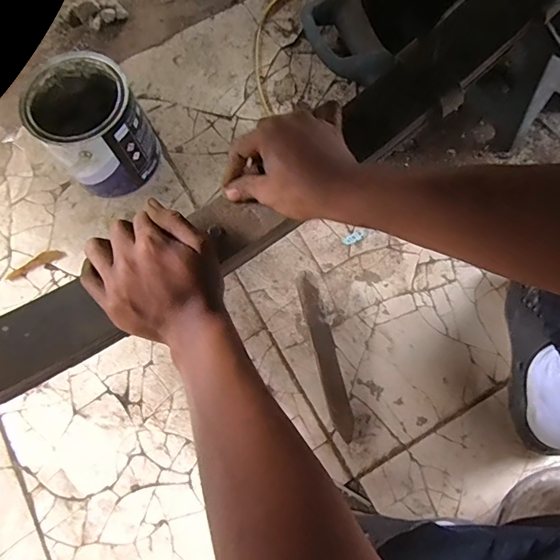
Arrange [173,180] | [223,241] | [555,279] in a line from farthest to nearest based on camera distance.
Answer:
[173,180], [223,241], [555,279]

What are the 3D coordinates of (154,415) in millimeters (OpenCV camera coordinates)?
(-180, 193, 614)

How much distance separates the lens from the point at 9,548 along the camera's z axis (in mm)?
557

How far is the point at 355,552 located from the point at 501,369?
47.8 cm

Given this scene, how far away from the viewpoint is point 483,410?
0.593m

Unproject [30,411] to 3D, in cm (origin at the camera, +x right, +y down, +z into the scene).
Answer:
(-35.2, 18.6, 60.7)

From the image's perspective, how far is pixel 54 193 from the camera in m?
0.694

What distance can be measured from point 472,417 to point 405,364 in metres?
0.112

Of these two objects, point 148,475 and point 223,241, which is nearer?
point 223,241

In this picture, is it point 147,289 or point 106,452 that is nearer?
point 147,289

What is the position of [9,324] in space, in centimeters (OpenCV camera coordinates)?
(-22.6, 3.7, 35.8)

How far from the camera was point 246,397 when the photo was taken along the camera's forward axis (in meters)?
0.294

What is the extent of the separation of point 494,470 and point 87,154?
2.252 ft

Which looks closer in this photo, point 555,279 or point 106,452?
point 555,279

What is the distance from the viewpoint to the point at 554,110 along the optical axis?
0.730 meters

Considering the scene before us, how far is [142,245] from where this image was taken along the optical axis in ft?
1.158

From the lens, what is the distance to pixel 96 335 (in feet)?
1.264

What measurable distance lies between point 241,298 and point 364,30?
18.47 inches

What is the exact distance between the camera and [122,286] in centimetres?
35.4

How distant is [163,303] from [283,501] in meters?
0.192

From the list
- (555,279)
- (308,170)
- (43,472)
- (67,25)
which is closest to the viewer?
(555,279)

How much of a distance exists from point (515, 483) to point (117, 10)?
0.977 metres

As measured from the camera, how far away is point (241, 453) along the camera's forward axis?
0.258 metres
